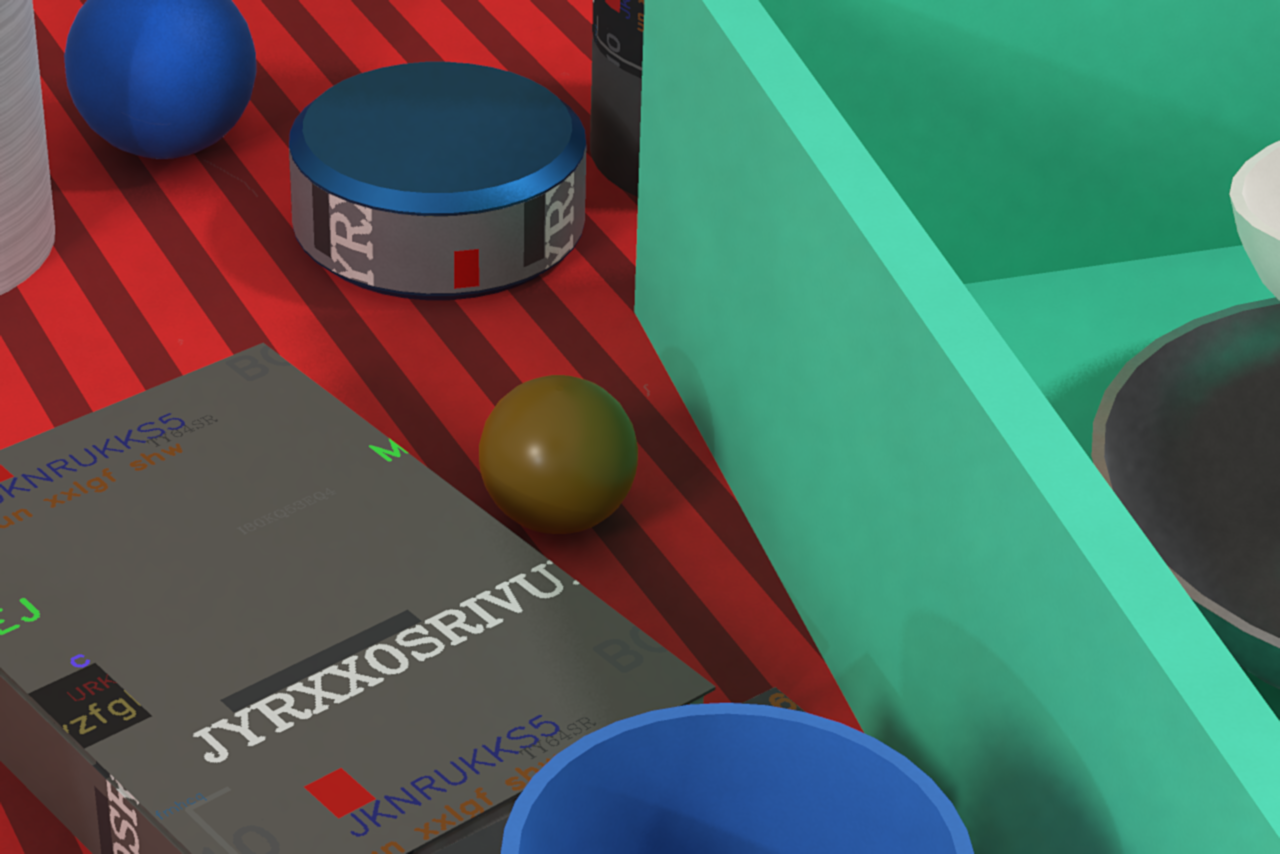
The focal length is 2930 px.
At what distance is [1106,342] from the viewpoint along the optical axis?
2.672 ft

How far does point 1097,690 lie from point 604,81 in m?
0.372

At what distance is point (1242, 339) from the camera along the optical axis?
757 millimetres

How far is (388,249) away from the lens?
815 mm

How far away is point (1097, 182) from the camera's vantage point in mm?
831

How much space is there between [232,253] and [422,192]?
70 millimetres

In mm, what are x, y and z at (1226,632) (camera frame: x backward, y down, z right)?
(-654, 46, 131)

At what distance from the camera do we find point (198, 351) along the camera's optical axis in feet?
2.635

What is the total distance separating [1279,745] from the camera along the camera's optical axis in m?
0.498

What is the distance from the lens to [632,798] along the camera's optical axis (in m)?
0.536

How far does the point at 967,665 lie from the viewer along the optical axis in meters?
0.608

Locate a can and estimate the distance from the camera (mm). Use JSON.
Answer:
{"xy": [437, 180], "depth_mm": 813}

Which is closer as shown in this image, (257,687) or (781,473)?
(257,687)

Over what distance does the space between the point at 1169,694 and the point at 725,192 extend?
0.811ft

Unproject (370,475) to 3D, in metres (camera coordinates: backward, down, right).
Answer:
(-0.708, 0.012, -0.065)

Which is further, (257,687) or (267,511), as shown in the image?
(267,511)

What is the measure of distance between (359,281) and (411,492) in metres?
0.137

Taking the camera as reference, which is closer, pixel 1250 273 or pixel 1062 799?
pixel 1062 799
